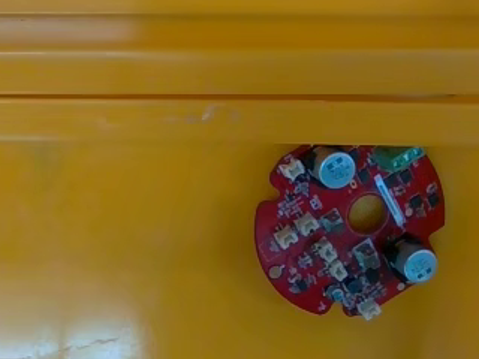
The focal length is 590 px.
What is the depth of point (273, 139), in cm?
19.8
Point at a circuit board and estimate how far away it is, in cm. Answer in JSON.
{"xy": [349, 229], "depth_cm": 26.7}
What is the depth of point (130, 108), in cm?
19.4
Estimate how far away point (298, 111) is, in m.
0.195
